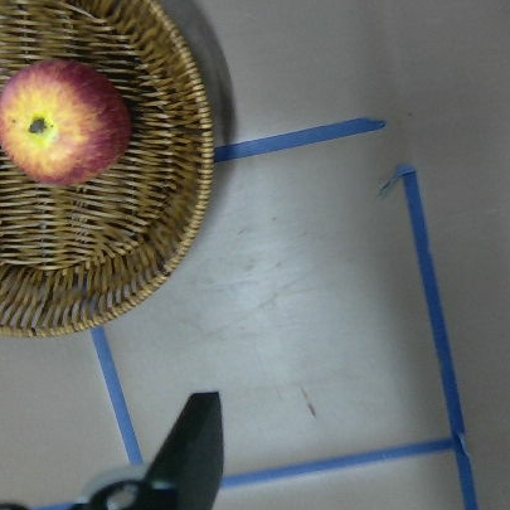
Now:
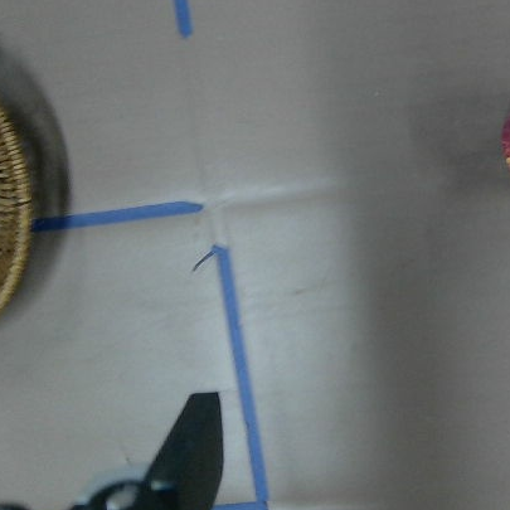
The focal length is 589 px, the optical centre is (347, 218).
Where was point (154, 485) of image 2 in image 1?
on the gripper
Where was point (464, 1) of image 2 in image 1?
out of view
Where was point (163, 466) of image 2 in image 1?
on the gripper
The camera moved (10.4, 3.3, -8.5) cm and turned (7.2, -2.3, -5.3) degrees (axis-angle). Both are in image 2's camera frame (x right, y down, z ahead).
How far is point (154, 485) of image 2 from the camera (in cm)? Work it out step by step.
Same point in image 1: it moves with the camera, so can't triangulate
Depth ≈ 10.0 cm
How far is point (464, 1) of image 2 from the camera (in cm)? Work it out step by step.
Same point in image 1: out of view, so can't triangulate
Depth ≈ 42.5 cm
